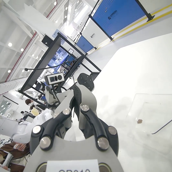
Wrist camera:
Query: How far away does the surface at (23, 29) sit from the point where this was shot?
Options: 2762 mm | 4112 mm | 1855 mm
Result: 2762 mm
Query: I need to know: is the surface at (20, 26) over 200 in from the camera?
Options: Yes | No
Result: No
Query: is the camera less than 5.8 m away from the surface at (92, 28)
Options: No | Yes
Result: Yes
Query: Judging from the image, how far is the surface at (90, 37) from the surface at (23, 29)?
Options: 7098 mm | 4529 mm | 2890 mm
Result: 2890 mm
